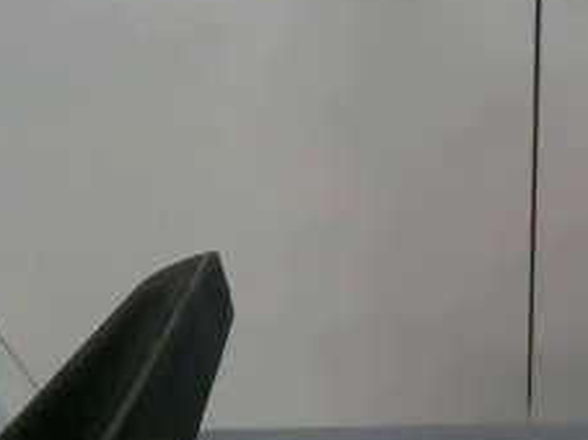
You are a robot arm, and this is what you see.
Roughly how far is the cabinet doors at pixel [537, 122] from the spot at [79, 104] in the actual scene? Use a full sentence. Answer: The cabinet doors at pixel [537, 122] and the spot at [79, 104] are 27.9cm apart.
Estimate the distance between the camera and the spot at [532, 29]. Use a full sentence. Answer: Seen from the camera, the spot at [532, 29] lies at a depth of 47.2cm.
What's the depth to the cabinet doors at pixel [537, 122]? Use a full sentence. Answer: The distance from the camera to the cabinet doors at pixel [537, 122] is 51.5cm.
